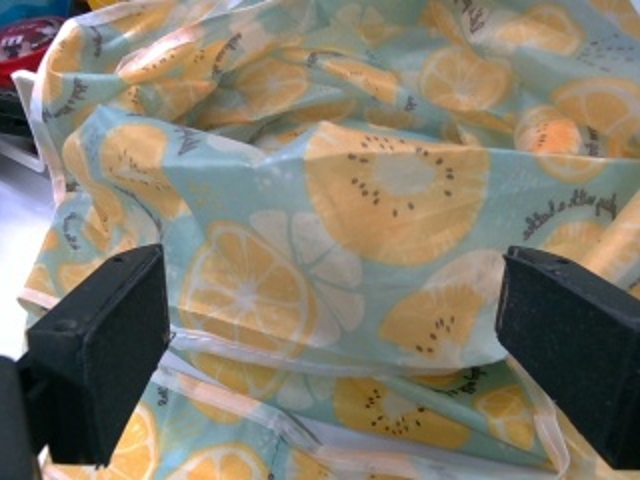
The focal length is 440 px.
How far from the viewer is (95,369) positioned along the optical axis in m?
0.064

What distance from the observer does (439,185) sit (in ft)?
0.351

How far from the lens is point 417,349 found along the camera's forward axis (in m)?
0.111

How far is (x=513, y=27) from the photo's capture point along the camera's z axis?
0.173 meters

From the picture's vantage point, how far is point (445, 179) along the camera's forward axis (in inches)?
4.21

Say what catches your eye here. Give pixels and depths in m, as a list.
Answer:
- citrus-print bag (391, 189): 0.105 m

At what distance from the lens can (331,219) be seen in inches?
4.07

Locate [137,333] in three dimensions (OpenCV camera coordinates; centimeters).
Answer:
(-3.4, 1.7, 7.9)

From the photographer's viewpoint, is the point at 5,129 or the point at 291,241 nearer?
the point at 291,241

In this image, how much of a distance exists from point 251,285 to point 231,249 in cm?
1.1

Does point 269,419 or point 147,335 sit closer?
point 147,335

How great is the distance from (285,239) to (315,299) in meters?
0.017

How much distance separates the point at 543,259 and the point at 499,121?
0.453 ft

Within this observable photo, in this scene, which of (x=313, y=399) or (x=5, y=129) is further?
(x=5, y=129)

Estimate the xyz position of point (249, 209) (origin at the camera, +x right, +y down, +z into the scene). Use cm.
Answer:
(-1.8, -0.8, 11.0)

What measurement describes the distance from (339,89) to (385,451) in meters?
0.196

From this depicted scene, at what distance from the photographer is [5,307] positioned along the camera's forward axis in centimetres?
22.0

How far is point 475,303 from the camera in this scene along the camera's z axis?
0.096 metres
